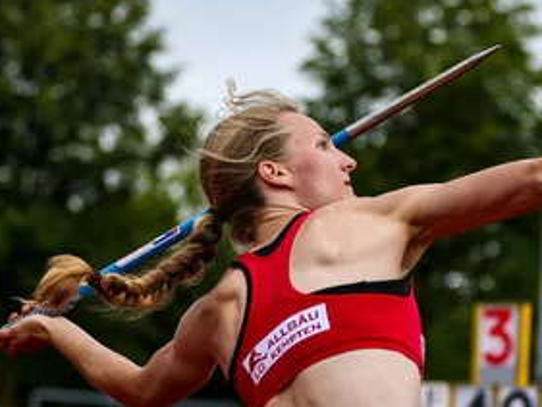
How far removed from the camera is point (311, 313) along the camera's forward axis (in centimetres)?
338

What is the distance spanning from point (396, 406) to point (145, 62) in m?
35.6

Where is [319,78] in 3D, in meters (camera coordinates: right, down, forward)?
(1.01, -2.62, 36.40)

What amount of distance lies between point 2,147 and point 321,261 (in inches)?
1379

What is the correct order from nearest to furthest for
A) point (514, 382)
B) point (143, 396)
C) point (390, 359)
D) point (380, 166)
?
point (390, 359), point (143, 396), point (514, 382), point (380, 166)

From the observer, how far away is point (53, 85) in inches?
1462

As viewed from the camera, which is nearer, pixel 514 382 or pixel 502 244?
pixel 514 382

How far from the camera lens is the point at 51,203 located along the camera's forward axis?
38.1 m

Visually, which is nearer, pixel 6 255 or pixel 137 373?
pixel 137 373

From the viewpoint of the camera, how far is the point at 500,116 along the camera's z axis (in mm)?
36174

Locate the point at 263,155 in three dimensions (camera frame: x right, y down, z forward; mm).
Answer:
(-17, -104, 3744)

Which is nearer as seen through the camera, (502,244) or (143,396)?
(143,396)

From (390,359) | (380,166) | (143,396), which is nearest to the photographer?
(390,359)

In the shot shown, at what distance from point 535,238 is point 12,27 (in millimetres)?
12513

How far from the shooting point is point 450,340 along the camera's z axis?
34.9m

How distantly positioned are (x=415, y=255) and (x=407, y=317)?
0.16m

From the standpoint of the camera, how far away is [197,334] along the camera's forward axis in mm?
3716

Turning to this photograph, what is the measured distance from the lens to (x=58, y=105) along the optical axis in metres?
37.0

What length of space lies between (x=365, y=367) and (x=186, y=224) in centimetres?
128

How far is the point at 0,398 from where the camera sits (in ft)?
111

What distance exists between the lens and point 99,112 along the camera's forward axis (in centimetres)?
3812

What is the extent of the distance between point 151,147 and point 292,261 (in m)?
34.7

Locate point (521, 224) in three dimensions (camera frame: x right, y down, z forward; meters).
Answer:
(5.59, 0.47, 38.67)
